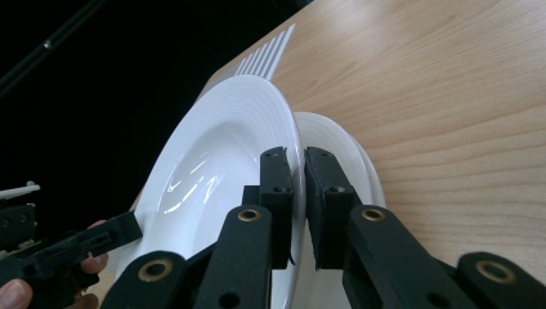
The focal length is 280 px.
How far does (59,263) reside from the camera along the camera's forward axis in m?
0.21

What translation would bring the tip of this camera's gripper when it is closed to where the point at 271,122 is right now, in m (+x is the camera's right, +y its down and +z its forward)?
(-0.009, -0.026, 0.039)

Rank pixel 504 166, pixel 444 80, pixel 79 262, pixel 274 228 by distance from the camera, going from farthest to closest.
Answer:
pixel 79 262
pixel 444 80
pixel 504 166
pixel 274 228

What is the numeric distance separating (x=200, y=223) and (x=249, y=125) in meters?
0.09

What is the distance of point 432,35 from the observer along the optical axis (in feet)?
0.71

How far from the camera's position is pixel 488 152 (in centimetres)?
14.0

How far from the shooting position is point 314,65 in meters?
0.33

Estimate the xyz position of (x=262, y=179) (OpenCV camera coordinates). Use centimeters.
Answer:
(-0.3, 0.7, 8.6)

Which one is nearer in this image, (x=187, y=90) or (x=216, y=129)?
(x=216, y=129)

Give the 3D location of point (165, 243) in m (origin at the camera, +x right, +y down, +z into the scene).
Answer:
(-0.086, 0.072, 0.225)

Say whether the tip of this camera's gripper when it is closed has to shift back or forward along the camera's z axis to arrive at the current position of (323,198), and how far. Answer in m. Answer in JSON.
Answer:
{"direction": "back", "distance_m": 0.036}

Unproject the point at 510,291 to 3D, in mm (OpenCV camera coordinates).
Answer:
(43, 24, 50)

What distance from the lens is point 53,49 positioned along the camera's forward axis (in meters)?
0.99

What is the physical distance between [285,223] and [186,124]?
0.571 ft

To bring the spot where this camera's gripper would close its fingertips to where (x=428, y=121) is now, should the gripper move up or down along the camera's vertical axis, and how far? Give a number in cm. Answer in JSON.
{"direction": "up", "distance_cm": 2.9}

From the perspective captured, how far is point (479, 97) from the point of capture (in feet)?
0.53

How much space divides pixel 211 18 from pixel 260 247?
56.14 inches

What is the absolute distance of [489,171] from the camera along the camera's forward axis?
0.14 m

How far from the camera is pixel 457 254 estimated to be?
0.12 meters

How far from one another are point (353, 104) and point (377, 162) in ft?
0.23

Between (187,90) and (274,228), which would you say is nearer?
(274,228)

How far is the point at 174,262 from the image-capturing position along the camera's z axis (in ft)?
0.18

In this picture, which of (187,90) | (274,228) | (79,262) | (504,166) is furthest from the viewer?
(187,90)

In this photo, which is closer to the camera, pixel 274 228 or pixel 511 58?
pixel 274 228

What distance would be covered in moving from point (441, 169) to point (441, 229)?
0.04 metres

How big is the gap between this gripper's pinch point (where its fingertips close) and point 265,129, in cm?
5.6
